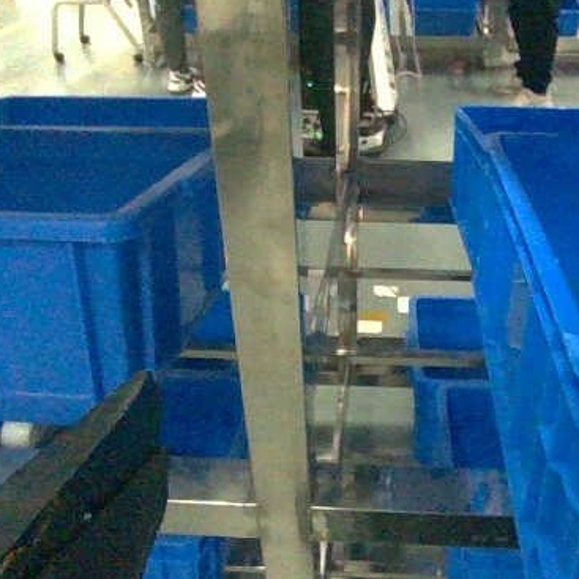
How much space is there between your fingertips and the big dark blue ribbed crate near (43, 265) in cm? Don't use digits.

Forty-two centimetres.

